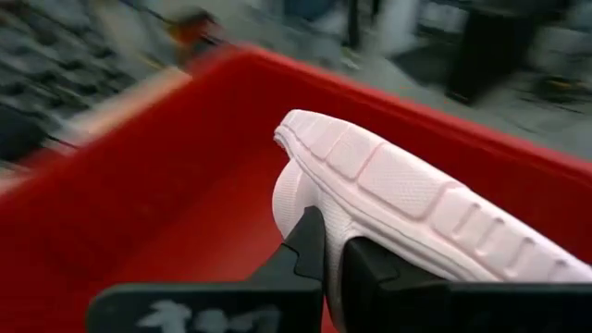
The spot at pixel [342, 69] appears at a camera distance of 237.4 cm.
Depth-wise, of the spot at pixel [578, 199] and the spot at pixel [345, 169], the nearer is the spot at pixel [345, 169].
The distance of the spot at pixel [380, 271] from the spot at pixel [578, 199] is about 35.3 cm.
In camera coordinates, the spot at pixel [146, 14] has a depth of 221.6 cm.
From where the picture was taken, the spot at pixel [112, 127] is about 39.5 cm away.
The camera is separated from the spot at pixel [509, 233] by 6.0 cm.
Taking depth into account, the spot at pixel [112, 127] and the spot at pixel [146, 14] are 229.8 cm apart.
